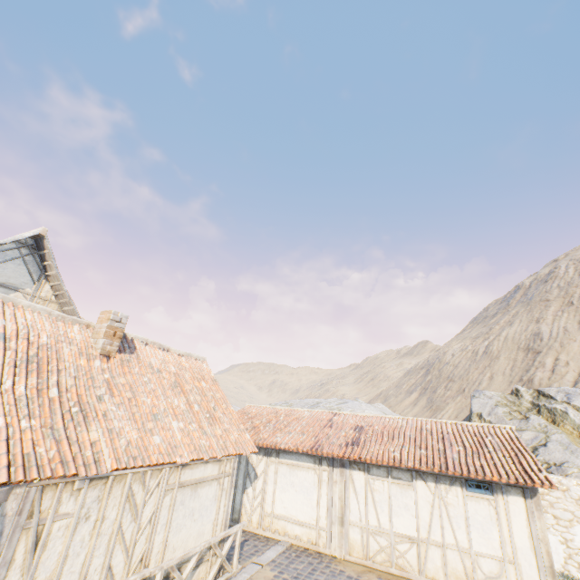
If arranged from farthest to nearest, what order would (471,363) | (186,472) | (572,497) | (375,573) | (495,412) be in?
(471,363) > (495,412) > (572,497) > (375,573) > (186,472)

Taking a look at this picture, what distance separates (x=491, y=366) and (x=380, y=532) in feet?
153

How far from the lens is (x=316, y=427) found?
1259 centimetres

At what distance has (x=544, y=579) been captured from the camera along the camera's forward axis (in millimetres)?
7617

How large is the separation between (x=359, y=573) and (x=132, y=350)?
9567mm

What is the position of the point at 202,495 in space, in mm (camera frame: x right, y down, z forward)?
(-2252, 5286, 7469)

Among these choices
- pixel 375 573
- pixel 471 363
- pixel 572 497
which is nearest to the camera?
pixel 375 573

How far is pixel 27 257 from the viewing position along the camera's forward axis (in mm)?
11539

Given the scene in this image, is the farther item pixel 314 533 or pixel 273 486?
pixel 273 486

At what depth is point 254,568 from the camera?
8320 mm

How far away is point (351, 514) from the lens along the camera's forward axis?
9.91m

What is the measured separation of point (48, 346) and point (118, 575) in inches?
185

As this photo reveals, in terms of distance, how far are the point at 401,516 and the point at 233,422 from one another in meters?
6.19

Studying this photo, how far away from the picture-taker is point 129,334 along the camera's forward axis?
907 cm

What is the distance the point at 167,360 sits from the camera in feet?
32.3

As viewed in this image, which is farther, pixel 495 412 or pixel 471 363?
pixel 471 363

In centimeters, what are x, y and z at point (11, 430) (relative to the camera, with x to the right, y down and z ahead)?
(-439, 221, 457)

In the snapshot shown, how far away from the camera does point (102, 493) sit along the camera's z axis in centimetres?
527

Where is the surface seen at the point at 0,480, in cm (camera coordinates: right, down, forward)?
(-396, 261, 397)

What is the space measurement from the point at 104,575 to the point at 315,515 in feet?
24.0

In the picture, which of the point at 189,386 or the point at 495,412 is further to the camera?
the point at 495,412

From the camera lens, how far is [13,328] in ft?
19.8

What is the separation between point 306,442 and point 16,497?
8.72 meters
